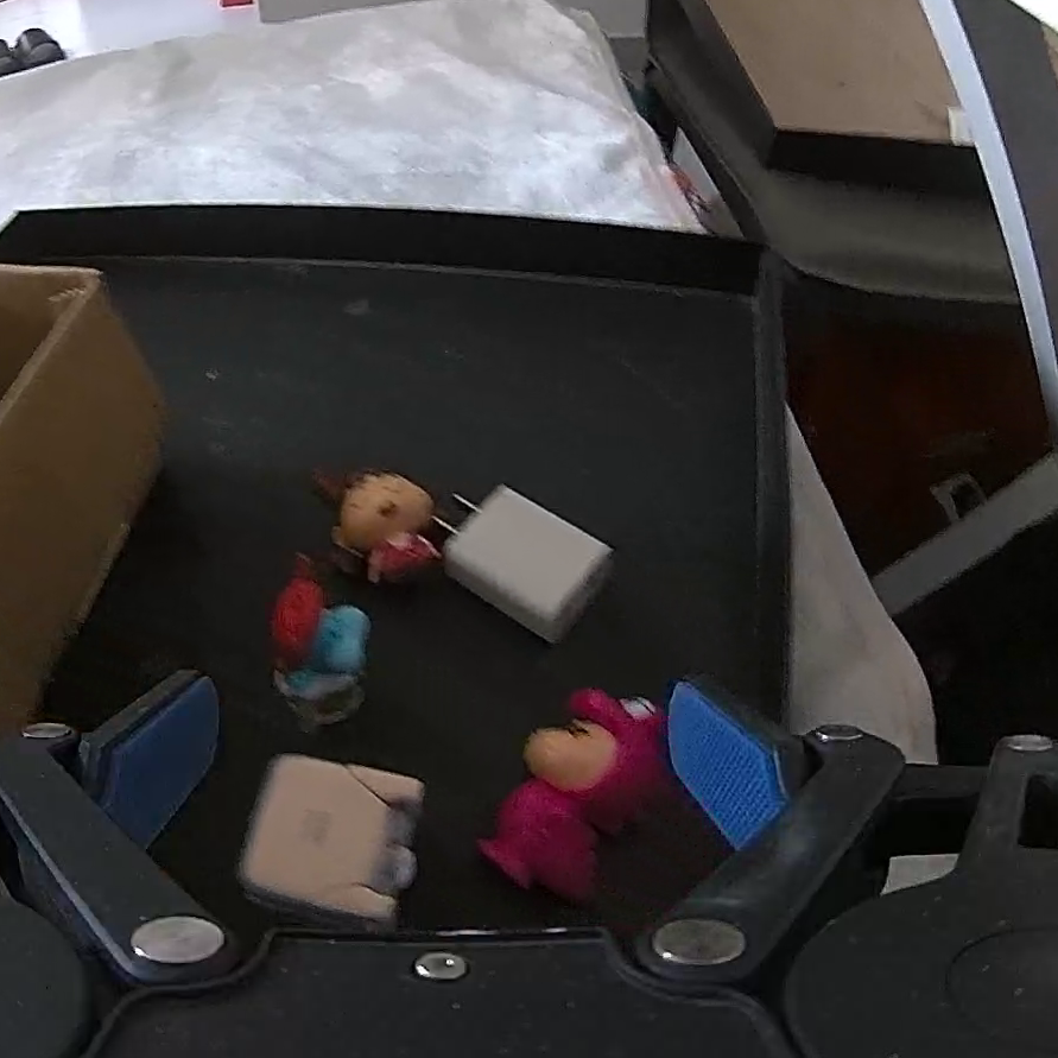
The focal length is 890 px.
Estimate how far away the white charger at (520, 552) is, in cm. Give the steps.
True span: about 3.9 cm
Endpoints: (489, 606), (546, 508)
Span in the image = sqrt((546 - 489)^2 + (606 - 508)^2) = 113 px
Depth = focal length * true span / span in the image = 890 * 3.9 / 113 = 30.7 cm
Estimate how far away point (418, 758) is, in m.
0.271
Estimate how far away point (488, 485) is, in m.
0.338
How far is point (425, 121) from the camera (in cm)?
55.3
